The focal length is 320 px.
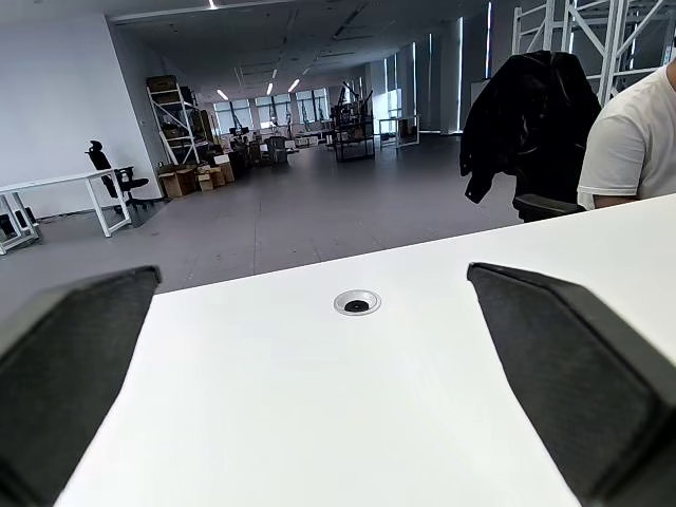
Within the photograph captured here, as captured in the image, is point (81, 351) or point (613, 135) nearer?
point (81, 351)

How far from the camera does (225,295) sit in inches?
19.88

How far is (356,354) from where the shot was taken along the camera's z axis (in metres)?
0.342

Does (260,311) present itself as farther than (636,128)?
No

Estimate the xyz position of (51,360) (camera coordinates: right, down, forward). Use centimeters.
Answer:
(-5.0, 1.6, 5.6)

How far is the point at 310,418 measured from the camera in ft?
0.895

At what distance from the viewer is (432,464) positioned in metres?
0.223

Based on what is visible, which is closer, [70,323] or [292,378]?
[70,323]

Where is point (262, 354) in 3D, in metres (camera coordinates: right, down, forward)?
(-0.085, 0.099, 0.363)

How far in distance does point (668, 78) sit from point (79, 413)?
4.273 ft

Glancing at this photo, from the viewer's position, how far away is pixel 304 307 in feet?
1.453

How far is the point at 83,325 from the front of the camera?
6.5 centimetres

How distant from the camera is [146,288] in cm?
9.0

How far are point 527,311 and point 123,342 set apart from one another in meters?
0.096

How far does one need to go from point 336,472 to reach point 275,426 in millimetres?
69

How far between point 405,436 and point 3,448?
0.808 ft

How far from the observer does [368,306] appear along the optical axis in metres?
0.427

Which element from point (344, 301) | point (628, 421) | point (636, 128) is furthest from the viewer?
point (636, 128)

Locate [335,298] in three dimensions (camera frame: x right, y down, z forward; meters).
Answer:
(-0.003, 0.044, 0.457)

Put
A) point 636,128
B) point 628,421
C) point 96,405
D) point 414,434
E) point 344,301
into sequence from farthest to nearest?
point 636,128 → point 344,301 → point 414,434 → point 96,405 → point 628,421

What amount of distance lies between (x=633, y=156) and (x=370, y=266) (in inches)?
34.19

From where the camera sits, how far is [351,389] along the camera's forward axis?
0.975 feet

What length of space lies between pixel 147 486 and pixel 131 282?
234mm
